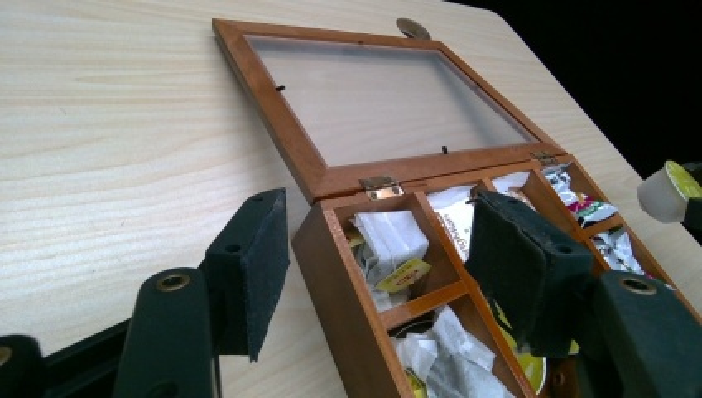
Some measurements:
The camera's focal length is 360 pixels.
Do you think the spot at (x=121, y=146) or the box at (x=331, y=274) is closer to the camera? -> box at (x=331, y=274)
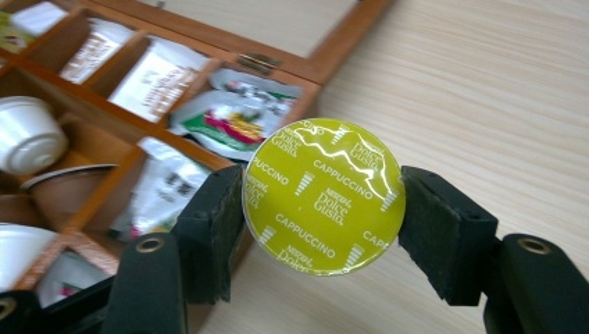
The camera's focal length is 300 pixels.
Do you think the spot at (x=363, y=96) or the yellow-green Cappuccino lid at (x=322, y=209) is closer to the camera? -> yellow-green Cappuccino lid at (x=322, y=209)
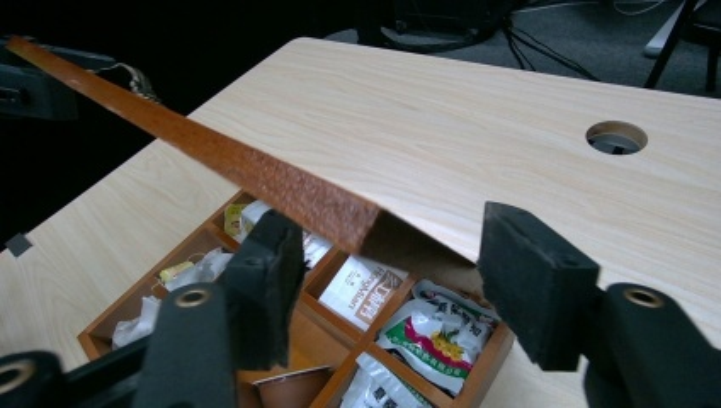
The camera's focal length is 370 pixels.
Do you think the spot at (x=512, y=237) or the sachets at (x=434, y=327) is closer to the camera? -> spot at (x=512, y=237)
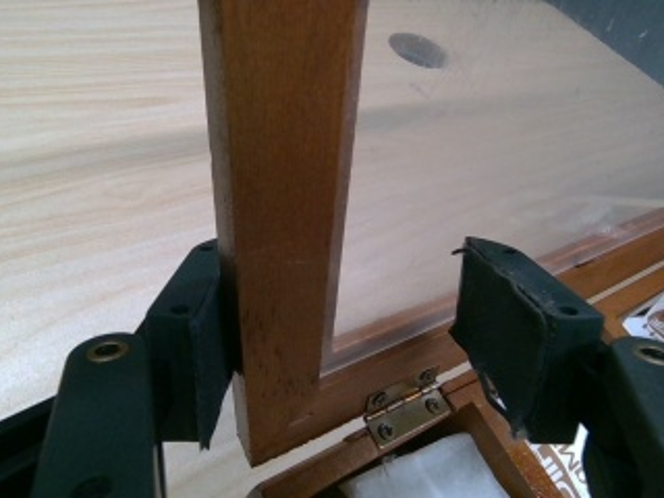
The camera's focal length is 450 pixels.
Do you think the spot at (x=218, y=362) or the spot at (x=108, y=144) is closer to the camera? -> spot at (x=218, y=362)
